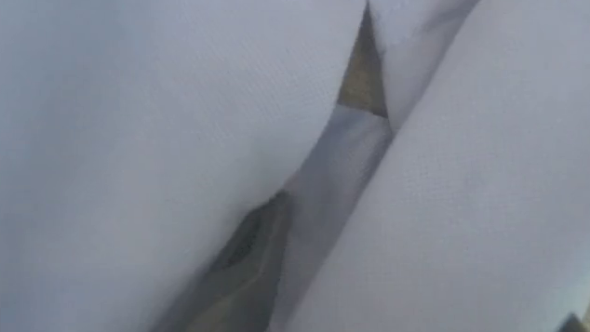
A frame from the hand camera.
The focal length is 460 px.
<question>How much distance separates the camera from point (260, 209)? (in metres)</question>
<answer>0.101 meters.</answer>
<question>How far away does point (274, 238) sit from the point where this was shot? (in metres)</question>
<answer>0.095 meters.</answer>
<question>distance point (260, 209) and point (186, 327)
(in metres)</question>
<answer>0.032 meters.</answer>
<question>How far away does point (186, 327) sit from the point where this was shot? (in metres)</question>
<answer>0.075 meters.</answer>
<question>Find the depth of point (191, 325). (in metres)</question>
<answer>0.075 meters.</answer>
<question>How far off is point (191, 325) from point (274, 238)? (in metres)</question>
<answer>0.025 meters.</answer>
